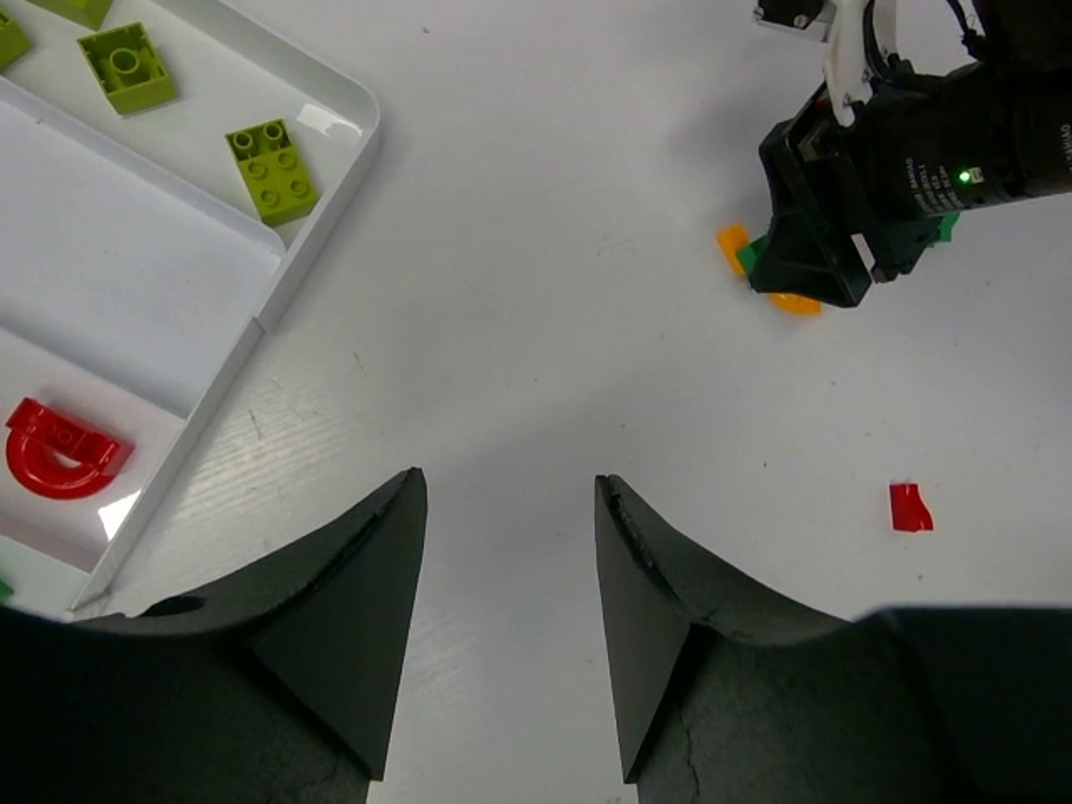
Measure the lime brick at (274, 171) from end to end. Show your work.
Physical span ≈ 5.3 cm
Opposite edges: (255, 128), (295, 218)
Span in pixels = √((295 - 255)² + (218 - 128)²) = 98 px
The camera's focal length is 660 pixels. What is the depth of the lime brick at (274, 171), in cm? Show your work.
Depth = focal length × physical span / span in pixels = 660 × 5.3 / 98 = 35.7 cm
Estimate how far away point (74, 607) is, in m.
0.293
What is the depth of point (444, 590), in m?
0.370
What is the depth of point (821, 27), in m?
0.278
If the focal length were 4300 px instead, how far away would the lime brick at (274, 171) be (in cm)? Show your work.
Depth = focal length × physical span / span in pixels = 4300 × 5.3 / 98 = 232.6 cm
